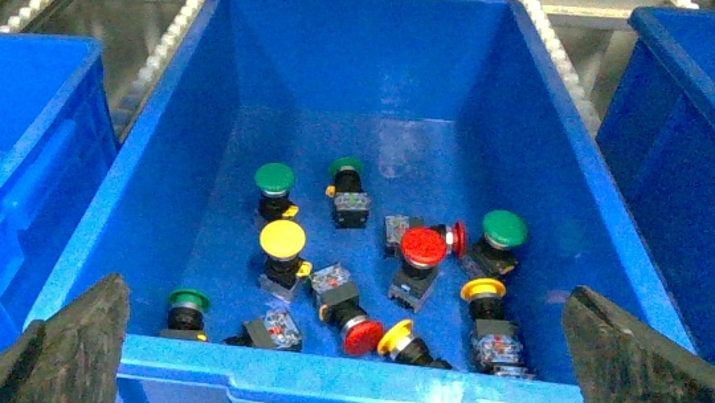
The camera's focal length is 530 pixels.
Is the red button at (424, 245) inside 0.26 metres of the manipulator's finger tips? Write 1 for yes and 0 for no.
0

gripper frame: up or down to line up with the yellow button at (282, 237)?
down

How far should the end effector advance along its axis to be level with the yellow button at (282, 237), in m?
0.285 metres

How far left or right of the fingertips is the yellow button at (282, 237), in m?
left by 0.016 metres

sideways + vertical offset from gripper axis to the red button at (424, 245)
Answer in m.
right by 0.101 metres, then down by 0.199 metres

